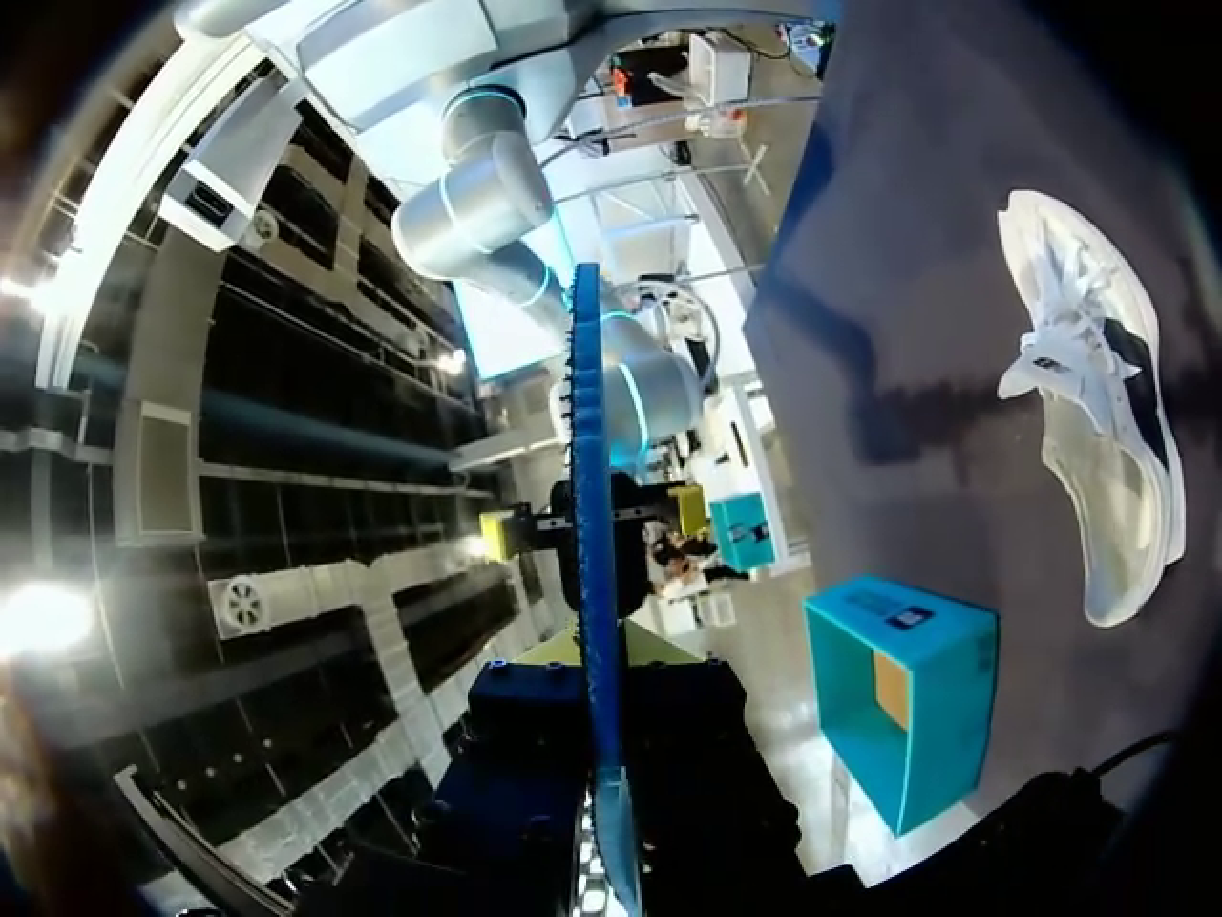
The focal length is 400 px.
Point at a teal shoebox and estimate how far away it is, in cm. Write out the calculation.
Location: (739, 524)
Opposite edges: (732, 496), (750, 569)
Size in pixels = √((750 - 732)² + (569 - 496)²) = 75 px
Physical size ≈ 29.3 cm
Distance = focal length · physical size / size in pixels = 400 · 29.3 / 75 = 156.3 cm
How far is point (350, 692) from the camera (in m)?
3.891
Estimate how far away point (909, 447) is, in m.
0.429
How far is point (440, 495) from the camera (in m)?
6.514
